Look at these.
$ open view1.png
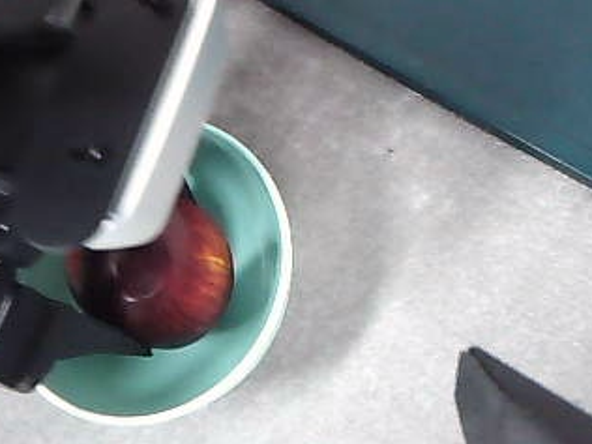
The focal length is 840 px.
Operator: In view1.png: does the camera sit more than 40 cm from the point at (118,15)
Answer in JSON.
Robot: {"answer": false}
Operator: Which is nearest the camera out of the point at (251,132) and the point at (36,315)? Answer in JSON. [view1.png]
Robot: {"answer": "point at (36,315)"}
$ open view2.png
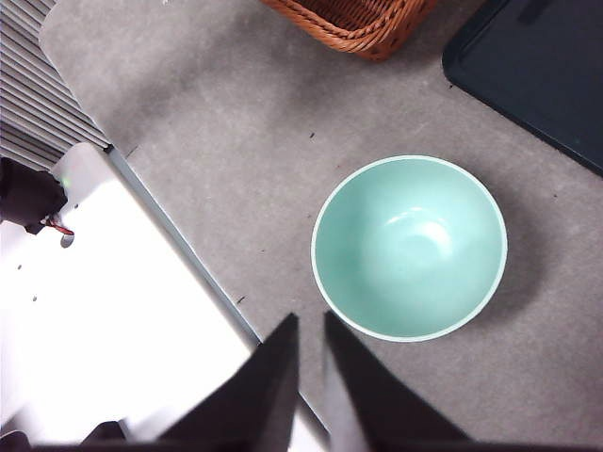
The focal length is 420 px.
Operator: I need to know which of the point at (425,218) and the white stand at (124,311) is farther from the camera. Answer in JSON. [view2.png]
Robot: {"answer": "white stand at (124,311)"}
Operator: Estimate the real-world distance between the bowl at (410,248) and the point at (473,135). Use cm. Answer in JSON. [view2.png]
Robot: {"answer_cm": 10.0}
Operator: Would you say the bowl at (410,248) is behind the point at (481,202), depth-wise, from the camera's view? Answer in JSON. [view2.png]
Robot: {"answer": true}
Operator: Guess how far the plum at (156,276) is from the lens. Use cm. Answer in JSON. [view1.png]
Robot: {"answer_cm": 30.4}
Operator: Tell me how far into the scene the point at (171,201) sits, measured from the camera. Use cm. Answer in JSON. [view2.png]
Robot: {"answer_cm": 41.9}
